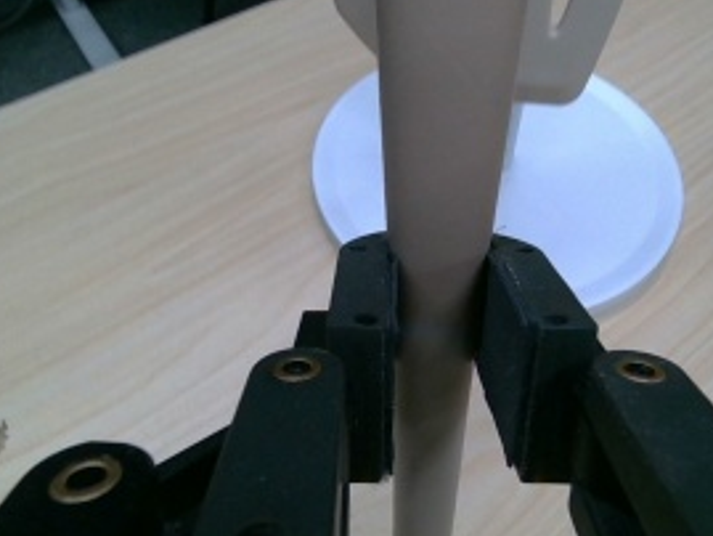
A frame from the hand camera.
Of point 149,126 and point 430,67, which is a longer way from the camera?

point 149,126

How far does the camera sit from point 64,240? Report lengths in inches. No need to be exact. Leave out the unit.

13

How far from point 200,19 is point 64,240? Report lengths in inches. No need to be exact. Leave out the unit.

55

